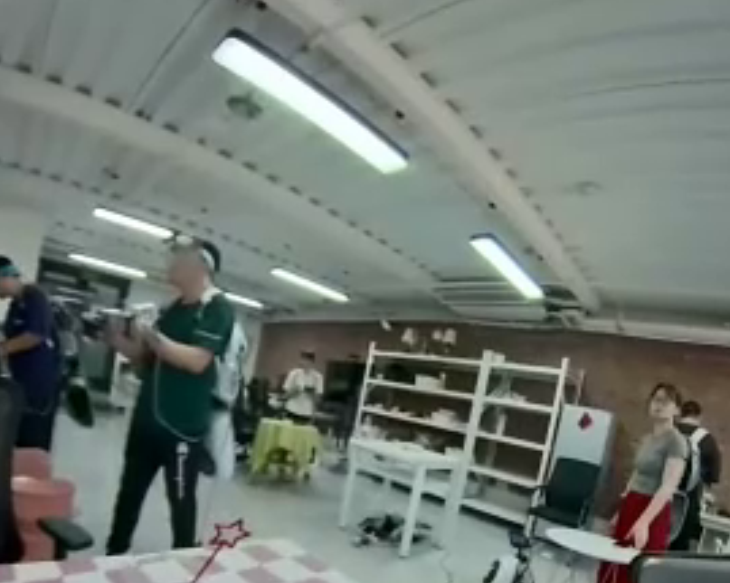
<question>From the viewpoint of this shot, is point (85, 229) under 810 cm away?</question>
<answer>Yes.</answer>
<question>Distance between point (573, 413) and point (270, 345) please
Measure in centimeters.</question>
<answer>436.3 cm.</answer>
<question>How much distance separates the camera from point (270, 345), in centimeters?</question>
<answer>621.1 cm.</answer>
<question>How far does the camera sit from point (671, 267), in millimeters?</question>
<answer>3182 mm.</answer>
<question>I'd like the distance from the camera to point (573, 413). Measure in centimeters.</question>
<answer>371.3 cm.</answer>
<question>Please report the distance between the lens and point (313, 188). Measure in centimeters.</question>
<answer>397.2 cm.</answer>
